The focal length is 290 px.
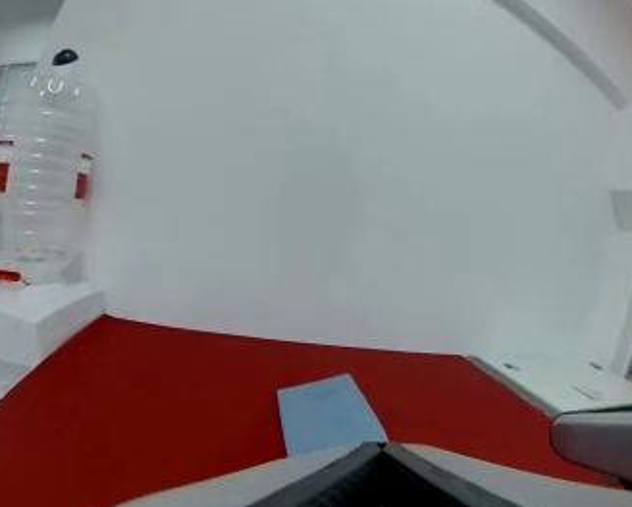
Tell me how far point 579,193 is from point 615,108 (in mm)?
647

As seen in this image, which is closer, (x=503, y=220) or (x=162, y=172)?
(x=162, y=172)

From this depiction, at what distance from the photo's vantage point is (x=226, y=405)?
0.481 m

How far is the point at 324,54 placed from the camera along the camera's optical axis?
0.796 meters

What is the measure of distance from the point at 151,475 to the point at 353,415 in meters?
0.320

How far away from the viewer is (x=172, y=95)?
75.0cm

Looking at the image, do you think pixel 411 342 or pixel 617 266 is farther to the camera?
pixel 617 266

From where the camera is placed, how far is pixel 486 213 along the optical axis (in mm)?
906

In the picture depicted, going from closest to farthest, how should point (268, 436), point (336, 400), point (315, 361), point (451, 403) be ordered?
point (268, 436) → point (336, 400) → point (451, 403) → point (315, 361)

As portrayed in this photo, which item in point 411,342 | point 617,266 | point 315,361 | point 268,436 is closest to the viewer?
point 268,436

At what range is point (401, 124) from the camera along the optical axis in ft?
2.767

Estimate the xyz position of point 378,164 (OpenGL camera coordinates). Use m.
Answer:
(0.177, 0.266, -0.843)

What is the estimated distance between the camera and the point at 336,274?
2.781 ft

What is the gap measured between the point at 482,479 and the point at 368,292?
0.821m

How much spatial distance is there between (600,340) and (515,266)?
827 millimetres

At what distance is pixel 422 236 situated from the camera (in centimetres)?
87.9

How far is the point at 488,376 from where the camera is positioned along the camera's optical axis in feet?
2.511

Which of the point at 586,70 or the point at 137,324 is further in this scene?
the point at 586,70

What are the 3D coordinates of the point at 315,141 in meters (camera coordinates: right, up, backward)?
(-0.009, 0.313, -0.814)

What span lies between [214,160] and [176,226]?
19.8 centimetres

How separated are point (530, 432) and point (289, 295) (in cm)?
72.2

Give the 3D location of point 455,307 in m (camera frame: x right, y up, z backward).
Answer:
(0.482, -0.180, -0.916)

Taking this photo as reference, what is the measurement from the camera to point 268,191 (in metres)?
0.807
